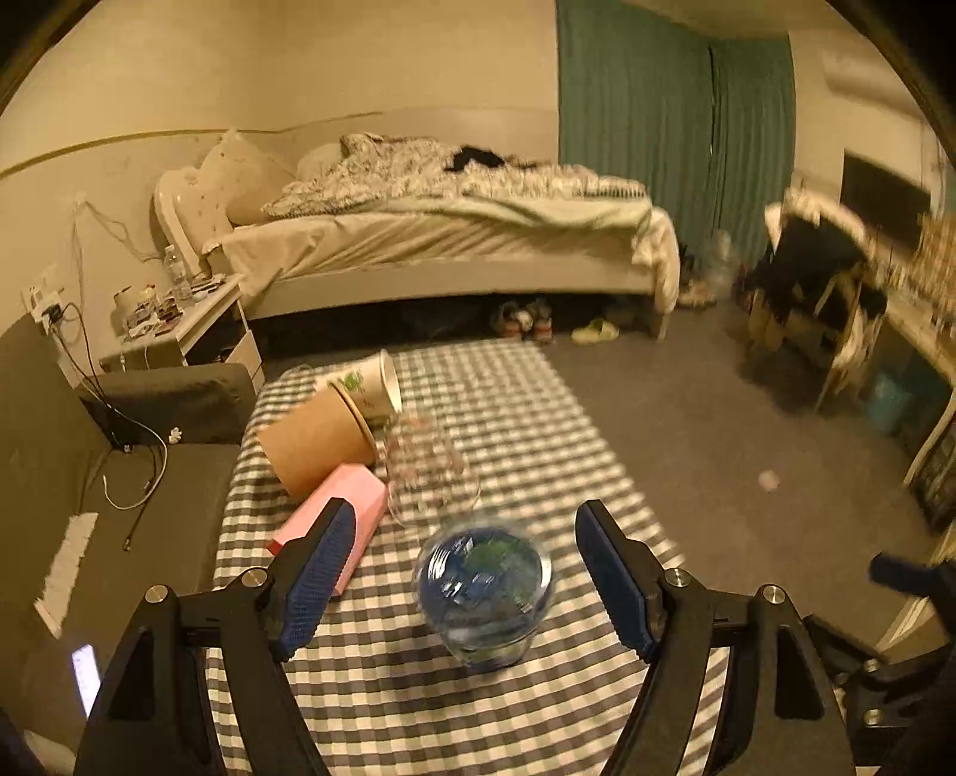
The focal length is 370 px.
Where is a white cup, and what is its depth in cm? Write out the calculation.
Position in the image: (370, 381)
Edge pixels: (352, 365), (374, 418)
Size in the image = sqrt((374 - 352)^2 + (418 - 365)^2) = 57 px
Real size: about 6.0 cm
Depth = focal length * real size / size in the image = 370 * 6.0 / 57 = 38.9 cm
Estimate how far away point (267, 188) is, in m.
1.367
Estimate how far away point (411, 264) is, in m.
1.256
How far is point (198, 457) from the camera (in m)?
0.629
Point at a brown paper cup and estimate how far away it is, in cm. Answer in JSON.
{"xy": [327, 432], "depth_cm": 29.2}
